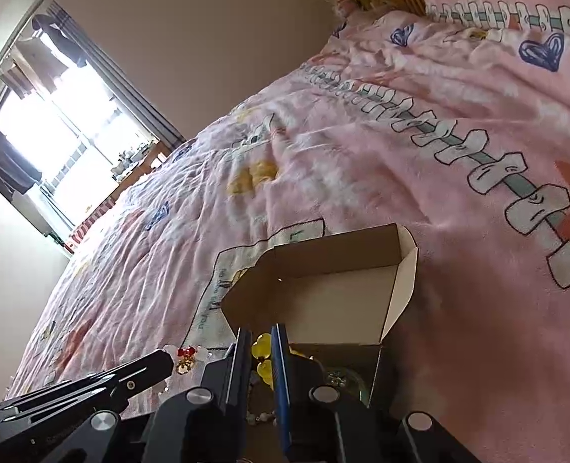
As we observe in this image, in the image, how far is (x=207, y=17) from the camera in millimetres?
1500

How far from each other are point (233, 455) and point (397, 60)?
834mm

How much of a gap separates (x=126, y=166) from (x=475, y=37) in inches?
96.34

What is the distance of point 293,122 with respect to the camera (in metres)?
0.717

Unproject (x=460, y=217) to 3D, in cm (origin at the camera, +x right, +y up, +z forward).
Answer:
(17.0, 1.7, 26.4)

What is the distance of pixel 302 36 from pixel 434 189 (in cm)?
166.5

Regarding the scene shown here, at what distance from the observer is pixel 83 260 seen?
3.478ft

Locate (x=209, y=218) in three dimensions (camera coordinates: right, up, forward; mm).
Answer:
(-151, 27, 605)

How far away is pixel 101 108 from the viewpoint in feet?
7.652

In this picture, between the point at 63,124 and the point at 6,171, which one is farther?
the point at 63,124

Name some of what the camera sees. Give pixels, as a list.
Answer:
- beads (262, 353)

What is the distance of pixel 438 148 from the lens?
343mm

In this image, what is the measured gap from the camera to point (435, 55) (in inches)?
21.49

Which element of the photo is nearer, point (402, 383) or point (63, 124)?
point (402, 383)

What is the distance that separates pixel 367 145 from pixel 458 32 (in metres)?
0.498

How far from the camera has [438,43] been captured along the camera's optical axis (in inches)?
22.63

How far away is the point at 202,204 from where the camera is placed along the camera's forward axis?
2.251 ft

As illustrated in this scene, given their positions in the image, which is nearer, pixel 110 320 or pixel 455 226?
pixel 455 226
